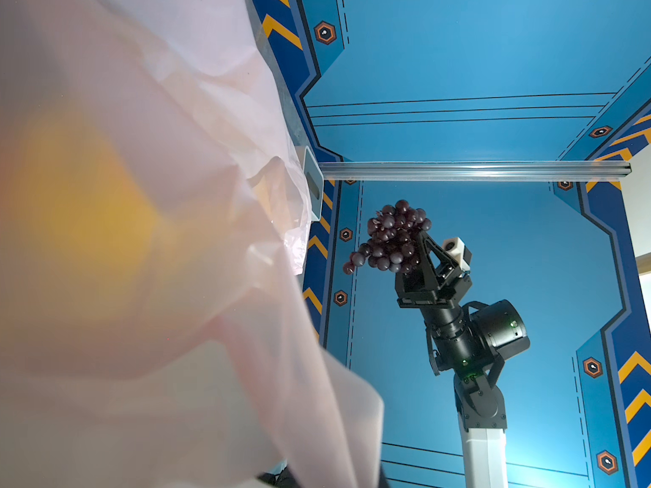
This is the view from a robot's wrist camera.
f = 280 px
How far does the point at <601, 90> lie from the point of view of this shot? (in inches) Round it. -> 23 in
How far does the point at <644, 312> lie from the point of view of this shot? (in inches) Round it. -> 28 in
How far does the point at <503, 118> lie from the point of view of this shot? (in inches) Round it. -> 28 in
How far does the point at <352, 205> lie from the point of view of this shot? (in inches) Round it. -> 38 in
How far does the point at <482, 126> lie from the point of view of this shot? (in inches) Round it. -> 29 in
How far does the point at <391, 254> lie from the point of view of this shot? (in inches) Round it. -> 16 in
